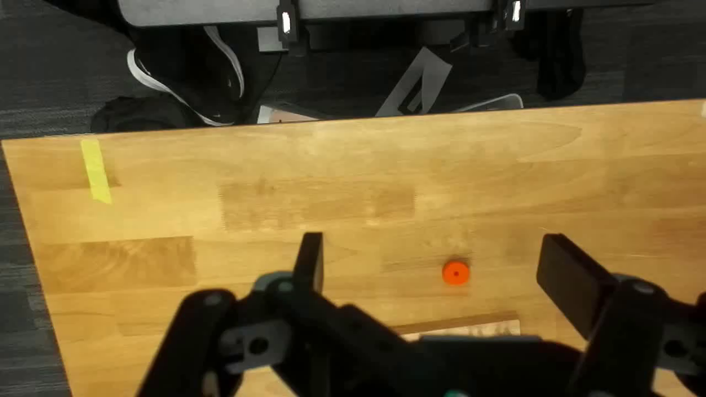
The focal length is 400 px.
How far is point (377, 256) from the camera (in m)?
0.585
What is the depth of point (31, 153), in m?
0.553
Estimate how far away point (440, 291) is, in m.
0.601
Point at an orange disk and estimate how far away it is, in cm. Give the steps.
Pixel: (456, 272)
Edges: (442, 272), (469, 272)
Apparent span = 469 - 442 = 27 px
Real span ≈ 3.9 cm
Depth = focal length · real span / apparent span = 400 · 3.9 / 27 = 57.8 cm
